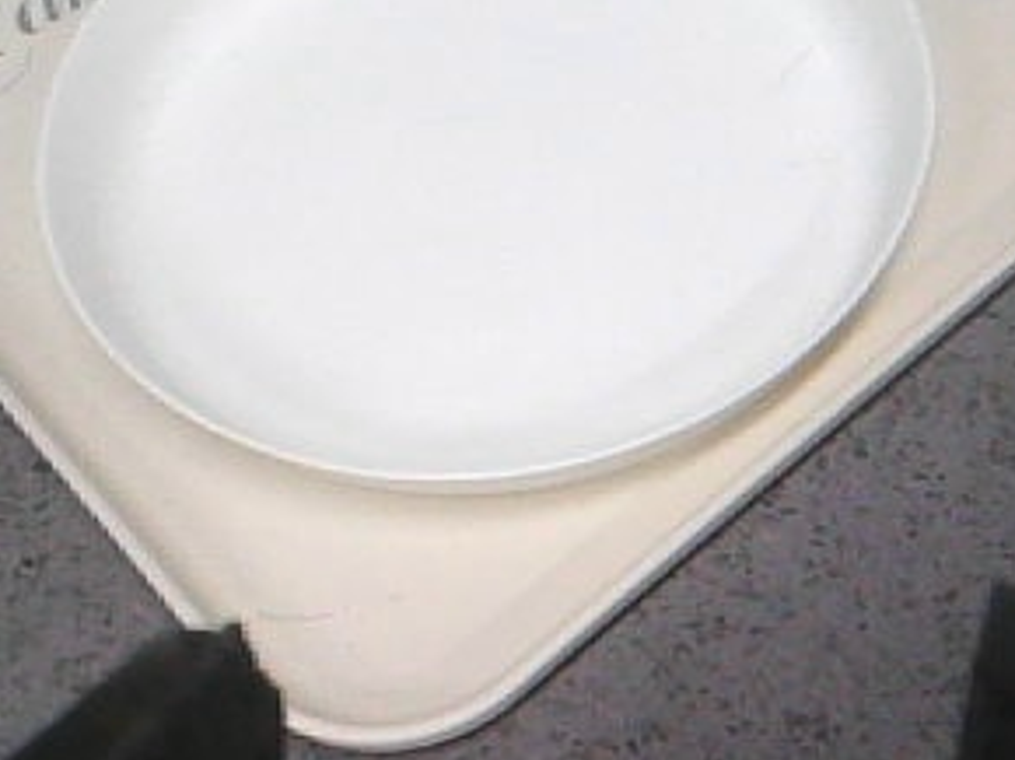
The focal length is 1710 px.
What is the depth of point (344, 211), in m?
0.362
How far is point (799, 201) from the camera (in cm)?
35.4
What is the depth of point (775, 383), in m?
0.318
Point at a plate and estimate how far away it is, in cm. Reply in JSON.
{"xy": [498, 131], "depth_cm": 37.1}
